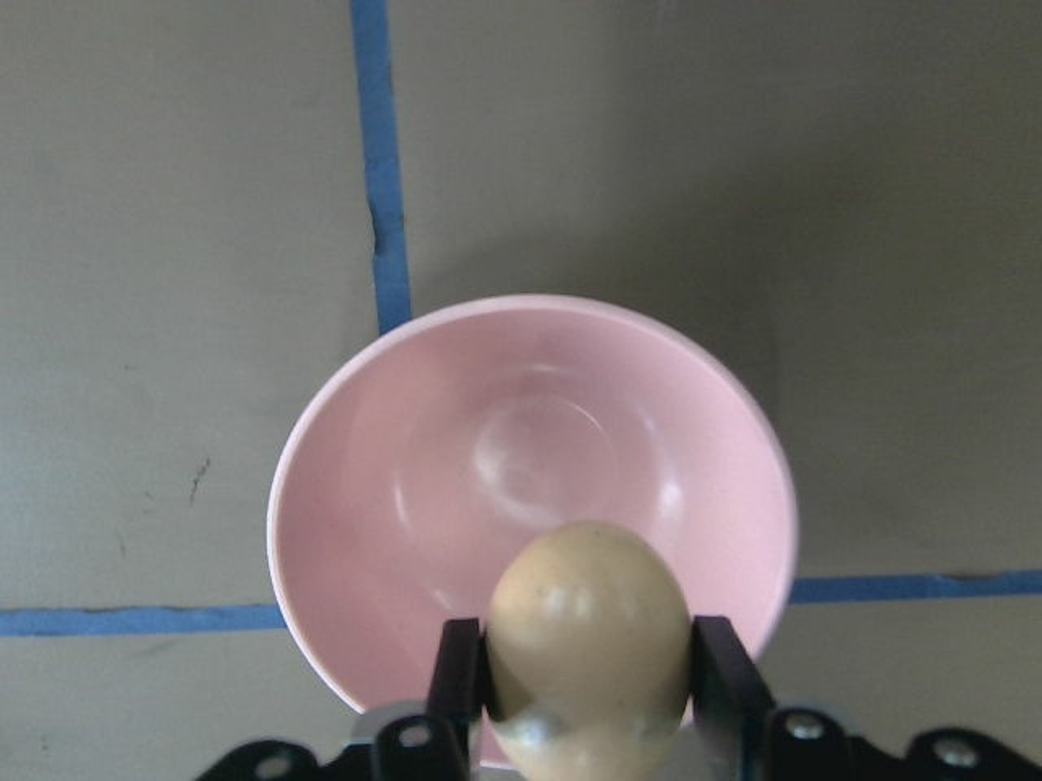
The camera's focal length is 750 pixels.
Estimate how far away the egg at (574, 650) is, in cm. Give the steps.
Physical span ≈ 3.9 cm
Opposite edges: (489, 650), (689, 650)
Span in the image = 689 - 489 = 200 px
Depth = focal length × physical span / span in the image = 750 × 3.9 / 200 = 14.6 cm
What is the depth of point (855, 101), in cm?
21.4
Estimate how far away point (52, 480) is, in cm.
24.7
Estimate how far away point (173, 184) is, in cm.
22.1
